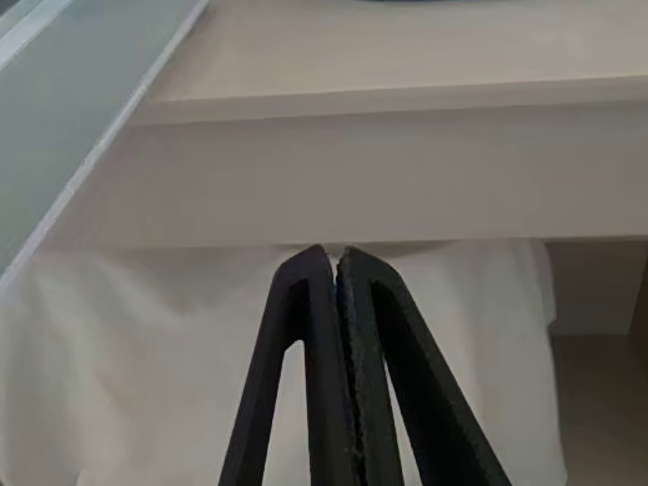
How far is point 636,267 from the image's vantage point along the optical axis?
3.049 feet

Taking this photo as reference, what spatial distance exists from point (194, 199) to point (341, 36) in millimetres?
129

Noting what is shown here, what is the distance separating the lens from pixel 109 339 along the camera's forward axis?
68.2cm

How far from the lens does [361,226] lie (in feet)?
1.620

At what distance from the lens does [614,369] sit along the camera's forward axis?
92.9cm

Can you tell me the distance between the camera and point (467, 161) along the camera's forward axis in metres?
0.465

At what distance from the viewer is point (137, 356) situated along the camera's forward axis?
0.687 m

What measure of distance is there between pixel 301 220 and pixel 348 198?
0.033 metres

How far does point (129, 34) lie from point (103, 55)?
38 millimetres

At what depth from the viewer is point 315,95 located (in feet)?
1.444

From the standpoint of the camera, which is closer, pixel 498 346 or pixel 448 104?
pixel 448 104

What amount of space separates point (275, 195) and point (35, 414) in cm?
38.5

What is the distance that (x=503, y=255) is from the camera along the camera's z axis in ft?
2.164

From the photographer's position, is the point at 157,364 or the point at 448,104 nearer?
the point at 448,104

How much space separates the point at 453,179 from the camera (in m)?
0.472

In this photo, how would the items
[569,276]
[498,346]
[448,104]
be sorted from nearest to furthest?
[448,104] < [498,346] < [569,276]

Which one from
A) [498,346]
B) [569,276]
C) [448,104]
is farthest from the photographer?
[569,276]

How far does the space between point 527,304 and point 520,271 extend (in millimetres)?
32

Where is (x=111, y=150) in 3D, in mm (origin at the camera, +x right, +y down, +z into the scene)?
(-121, -52, 463)

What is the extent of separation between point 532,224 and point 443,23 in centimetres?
13.0

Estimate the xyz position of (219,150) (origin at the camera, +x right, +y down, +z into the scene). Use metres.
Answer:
(-0.060, -0.051, 0.462)

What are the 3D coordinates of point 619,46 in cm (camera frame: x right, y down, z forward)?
(15.7, -10.4, 45.9)
